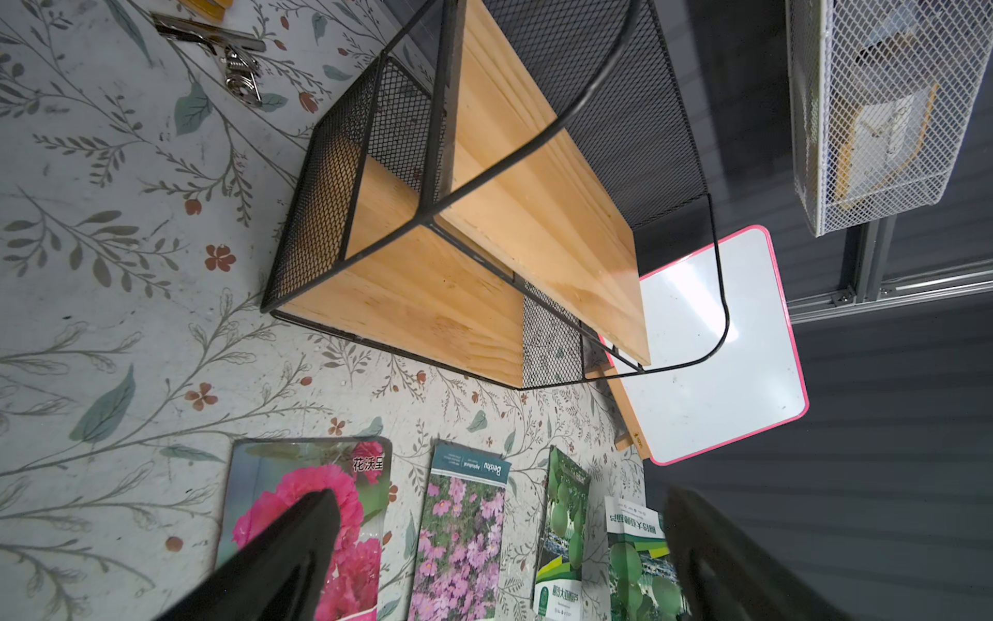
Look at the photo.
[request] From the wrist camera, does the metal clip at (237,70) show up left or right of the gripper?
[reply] Pretty sure it's left.
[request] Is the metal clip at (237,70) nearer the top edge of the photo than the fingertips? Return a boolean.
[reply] True.
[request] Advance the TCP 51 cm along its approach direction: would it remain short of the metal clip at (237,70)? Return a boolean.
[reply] False
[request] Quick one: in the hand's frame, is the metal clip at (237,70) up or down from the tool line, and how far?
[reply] The metal clip at (237,70) is 11.8 cm up.
